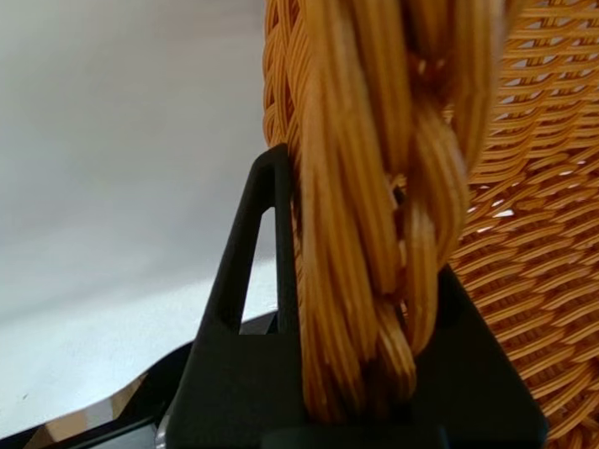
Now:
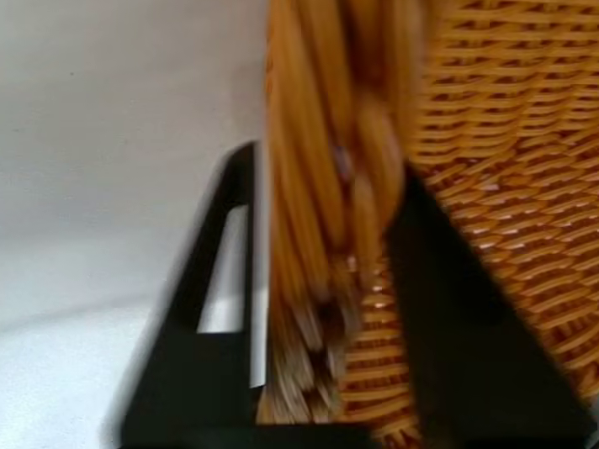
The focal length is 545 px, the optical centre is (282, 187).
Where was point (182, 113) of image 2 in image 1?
[107, 4]
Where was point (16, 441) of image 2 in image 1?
[23, 375]
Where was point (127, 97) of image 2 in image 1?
out of view
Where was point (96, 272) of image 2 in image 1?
[59, 190]
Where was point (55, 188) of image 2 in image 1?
out of view
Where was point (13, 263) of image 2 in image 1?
out of view
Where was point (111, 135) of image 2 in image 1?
[37, 34]
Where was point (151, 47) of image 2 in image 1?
out of view
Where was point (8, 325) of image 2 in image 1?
out of view
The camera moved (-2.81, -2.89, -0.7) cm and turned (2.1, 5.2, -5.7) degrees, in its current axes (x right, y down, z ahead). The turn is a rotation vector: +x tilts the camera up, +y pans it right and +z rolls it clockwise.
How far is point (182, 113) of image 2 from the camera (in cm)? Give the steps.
Match in image 1: (107, 4)
Lens distortion: small
Without the rotation = (107, 4) rotated by (-2.1, -5.2, 5.7) degrees = (72, 1)
Disparity in y = 1 - 113 = -112 px
Pixels from centre = 1 - 187 = -186 px
Depth = (focal length * move down - pixels from centre * move ahead) / disparity = (545 * (-2.89) - (-186) * (-0.7)) / (-112) = (-1575.05 - 130.2) / (-112) = -1705.25 / (-112) = 15.2 cm
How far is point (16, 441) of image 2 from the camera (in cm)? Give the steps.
Match in image 1: (23, 375)
Lens distortion: small
Without the rotation = (23, 375) rotated by (-2.1, -5.2, 5.7) degrees = (-64, 377)
Disparity in x = -64 - 16 = -80 px
Pixels from centre = -64 - 282 = -346 px
Depth = (focal length * move right - pixels from centre * move ahead) / disparity = (545 * (-2.81) - (-346) * (-0.7)) / (-80) = (-1531.45 - 242.2) / (-80) = -1773.65 / (-80) = 22.2 cm
